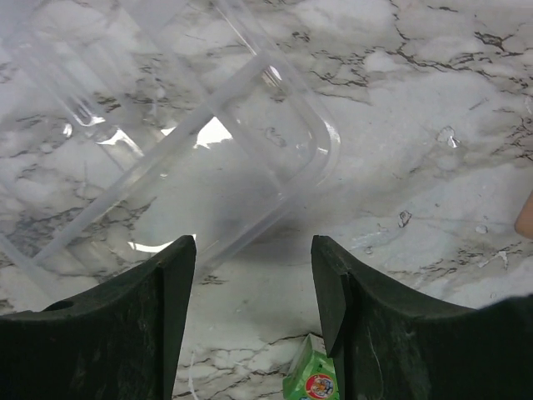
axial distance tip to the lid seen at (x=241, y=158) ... 4.1 centimetres
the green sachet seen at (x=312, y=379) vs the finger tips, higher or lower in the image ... lower
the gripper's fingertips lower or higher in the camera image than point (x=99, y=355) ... higher
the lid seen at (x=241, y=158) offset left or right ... left: 0.6 centimetres
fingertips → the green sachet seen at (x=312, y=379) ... 8.1 centimetres
